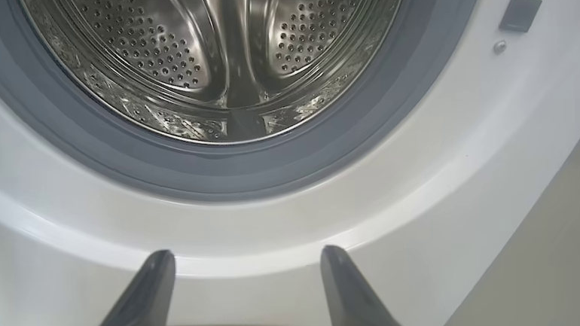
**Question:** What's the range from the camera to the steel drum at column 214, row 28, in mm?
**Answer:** 520 millimetres

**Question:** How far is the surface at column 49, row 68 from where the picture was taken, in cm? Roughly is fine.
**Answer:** 25 centimetres

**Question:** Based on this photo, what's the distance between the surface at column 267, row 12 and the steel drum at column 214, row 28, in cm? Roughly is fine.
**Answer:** 8 centimetres

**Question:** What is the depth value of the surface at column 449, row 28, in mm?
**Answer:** 253 millimetres

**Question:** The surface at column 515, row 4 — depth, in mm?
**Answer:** 252 millimetres

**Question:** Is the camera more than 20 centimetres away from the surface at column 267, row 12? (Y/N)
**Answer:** Y

